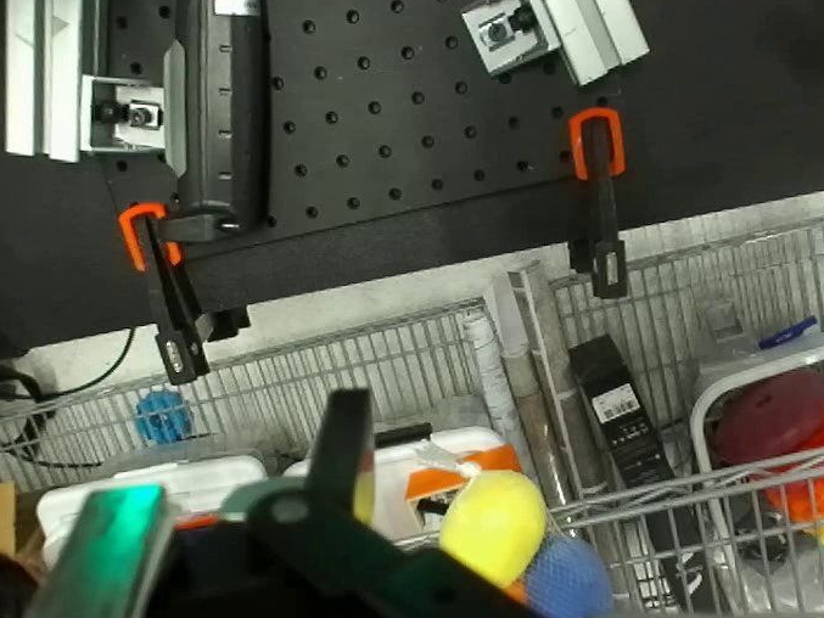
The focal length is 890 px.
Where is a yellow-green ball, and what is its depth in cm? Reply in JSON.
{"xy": [495, 517], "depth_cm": 58.4}
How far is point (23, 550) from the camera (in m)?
1.117
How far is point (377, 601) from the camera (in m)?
0.087
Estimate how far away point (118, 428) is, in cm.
140.1
